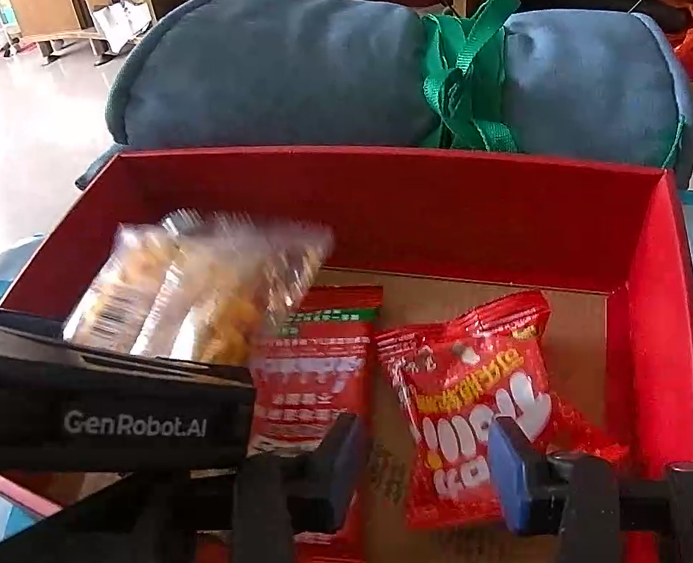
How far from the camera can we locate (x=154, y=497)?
81 mm

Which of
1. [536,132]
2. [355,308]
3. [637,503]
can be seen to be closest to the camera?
[637,503]

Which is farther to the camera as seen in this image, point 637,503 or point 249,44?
point 249,44

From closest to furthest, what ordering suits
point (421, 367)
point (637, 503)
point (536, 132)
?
point (637, 503), point (421, 367), point (536, 132)

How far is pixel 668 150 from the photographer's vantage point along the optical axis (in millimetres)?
255

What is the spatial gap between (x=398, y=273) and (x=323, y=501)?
0.604 ft

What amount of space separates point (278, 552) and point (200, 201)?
9.47 inches

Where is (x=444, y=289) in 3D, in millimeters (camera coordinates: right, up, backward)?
(46, -4, -258)

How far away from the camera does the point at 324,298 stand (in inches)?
10.20

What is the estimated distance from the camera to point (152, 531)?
2.69 inches

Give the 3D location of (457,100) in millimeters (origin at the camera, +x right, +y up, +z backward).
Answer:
(58, 98, -279)

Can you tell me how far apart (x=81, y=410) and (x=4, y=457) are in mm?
15

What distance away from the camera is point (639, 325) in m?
0.20

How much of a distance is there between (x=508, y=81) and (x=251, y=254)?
194 mm

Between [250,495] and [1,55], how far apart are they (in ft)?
8.29

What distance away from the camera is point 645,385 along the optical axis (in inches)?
7.15

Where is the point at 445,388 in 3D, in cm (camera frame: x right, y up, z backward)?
(3.8, -4.1, -20.6)

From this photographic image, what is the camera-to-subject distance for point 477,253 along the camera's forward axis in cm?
24.9

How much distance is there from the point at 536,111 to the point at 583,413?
170 mm

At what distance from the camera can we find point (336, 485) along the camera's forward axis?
100 mm

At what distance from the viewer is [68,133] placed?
110.9cm

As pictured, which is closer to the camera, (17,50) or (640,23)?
(640,23)

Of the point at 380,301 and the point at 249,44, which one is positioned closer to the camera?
the point at 380,301
